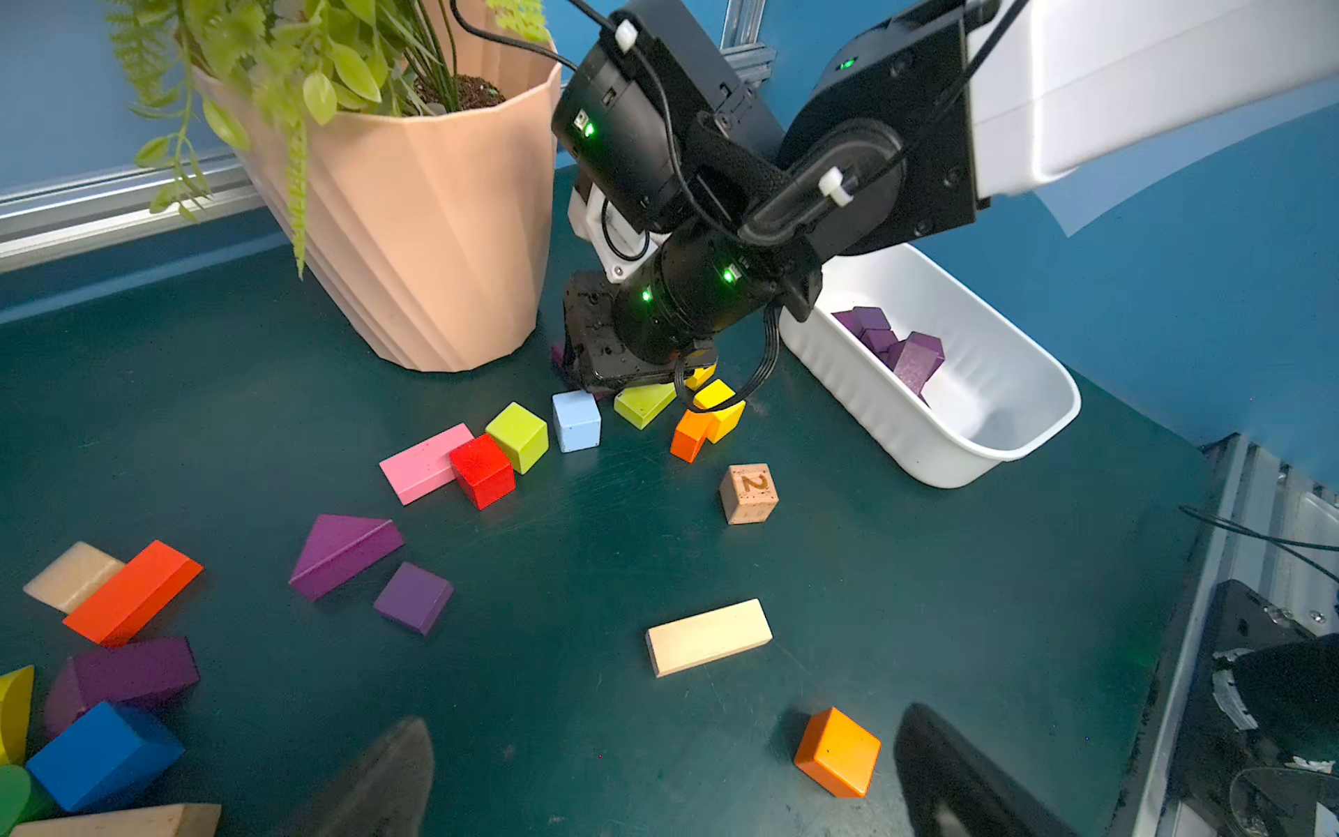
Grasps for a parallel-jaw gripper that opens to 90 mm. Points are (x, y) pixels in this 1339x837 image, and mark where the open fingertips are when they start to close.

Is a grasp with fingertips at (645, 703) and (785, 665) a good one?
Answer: No

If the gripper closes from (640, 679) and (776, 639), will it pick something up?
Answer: Yes

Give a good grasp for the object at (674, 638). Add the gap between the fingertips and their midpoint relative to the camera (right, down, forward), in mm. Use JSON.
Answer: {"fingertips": [[694, 601], [718, 682]], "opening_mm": 46, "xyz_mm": [28, 107, 291]}

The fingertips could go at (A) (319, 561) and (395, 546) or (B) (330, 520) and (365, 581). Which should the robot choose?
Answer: B

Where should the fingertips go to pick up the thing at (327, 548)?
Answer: [[319, 507], [370, 601]]

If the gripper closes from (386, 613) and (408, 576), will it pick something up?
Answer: No

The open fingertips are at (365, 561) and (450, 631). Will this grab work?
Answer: No

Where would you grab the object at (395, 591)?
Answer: [[377, 584], [457, 621]]

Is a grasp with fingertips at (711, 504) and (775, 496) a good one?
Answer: Yes

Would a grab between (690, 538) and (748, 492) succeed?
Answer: No

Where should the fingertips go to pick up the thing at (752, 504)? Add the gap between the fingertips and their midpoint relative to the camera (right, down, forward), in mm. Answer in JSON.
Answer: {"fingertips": [[720, 455], [768, 549]], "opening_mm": 75, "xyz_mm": [61, 31, 343]}

